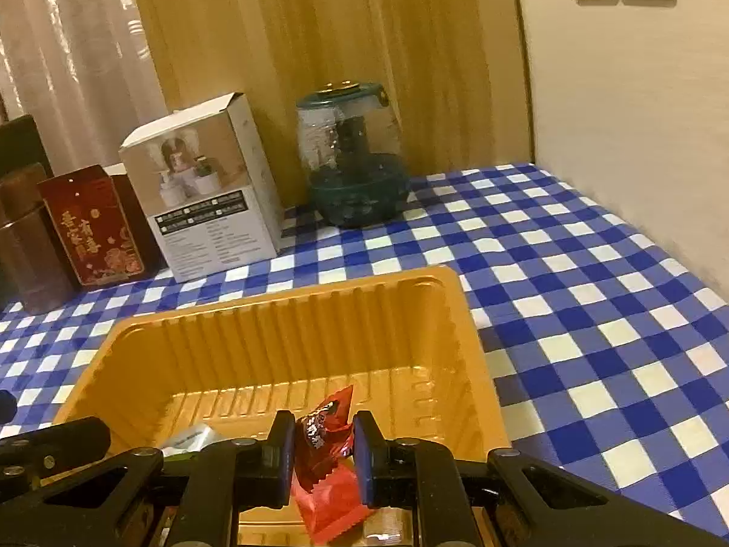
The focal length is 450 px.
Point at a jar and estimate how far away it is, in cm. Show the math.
Location: (349, 138)
Edge pixels: (302, 163), (400, 145)
Apparent size = √((400 - 302)² + (163 - 145)²) = 100 px
Physical size ≈ 11.5 cm
Distance from the camera = focal length × physical size / apparent size = 450 × 11.5 / 100 = 51.8 cm
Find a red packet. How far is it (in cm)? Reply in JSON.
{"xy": [329, 508], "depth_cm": 22.2}
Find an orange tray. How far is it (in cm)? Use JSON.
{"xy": [400, 335], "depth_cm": 31.8}
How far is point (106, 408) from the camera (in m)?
0.300
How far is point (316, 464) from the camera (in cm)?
13.8
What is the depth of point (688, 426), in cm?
21.3
